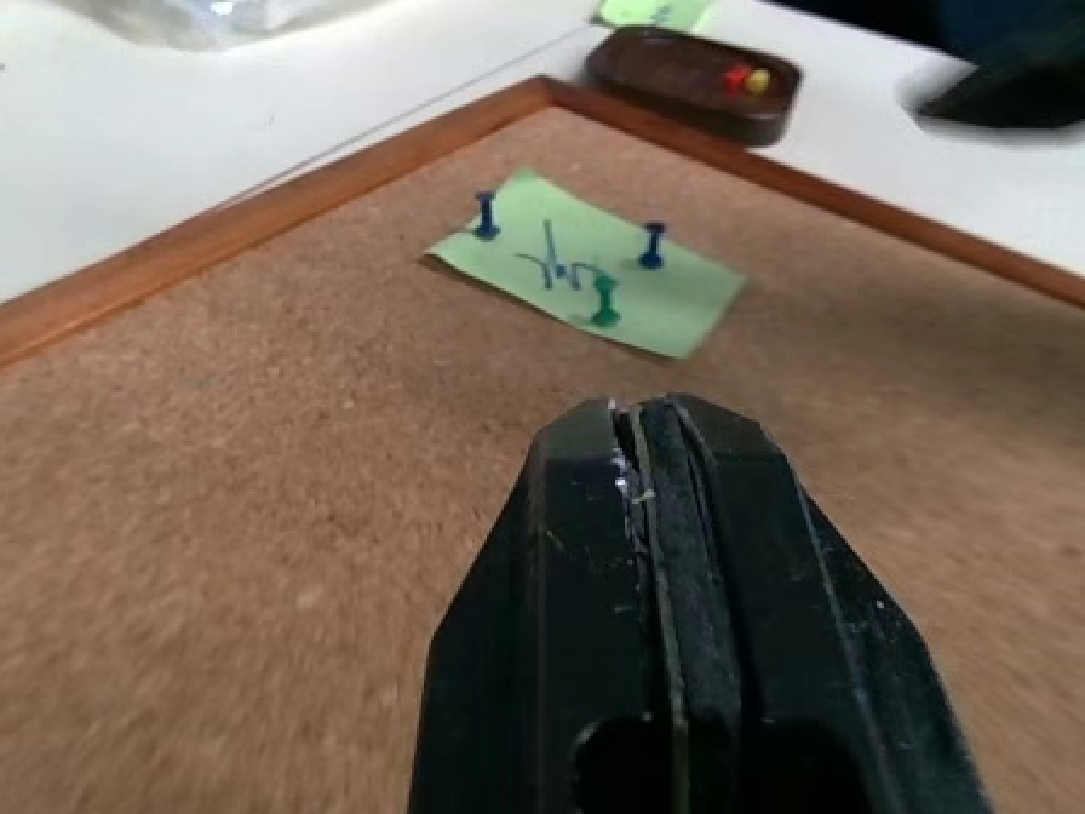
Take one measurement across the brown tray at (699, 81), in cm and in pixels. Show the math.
Physical size ≈ 9.3 cm
Edges: (597, 47), (790, 112)
Apparent size = √((790 − 597)² + (112 − 47)²) = 204 px
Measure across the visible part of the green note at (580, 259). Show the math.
Physical size ≈ 7.6 cm
Edges: (477, 214), (717, 319)
Apparent size = √((717 − 477)² + (319 − 214)²) = 262 px
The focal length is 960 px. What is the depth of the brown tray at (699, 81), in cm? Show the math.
Distance from the camera = focal length × physical size / apparent size = 960 × 9.3 / 204 = 43.8 cm
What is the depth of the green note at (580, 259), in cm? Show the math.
Distance from the camera = focal length × physical size / apparent size = 960 × 7.6 / 262 = 27.8 cm
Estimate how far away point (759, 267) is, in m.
0.288
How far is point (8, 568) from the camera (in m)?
0.163
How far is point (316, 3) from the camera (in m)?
0.435
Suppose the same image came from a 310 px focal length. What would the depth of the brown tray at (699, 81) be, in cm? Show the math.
Distance from the camera = focal length × physical size / apparent size = 310 × 9.3 / 204 = 14.1 cm
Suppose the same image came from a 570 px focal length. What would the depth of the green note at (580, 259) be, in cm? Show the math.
Distance from the camera = focal length × physical size / apparent size = 570 × 7.6 / 262 = 16.5 cm
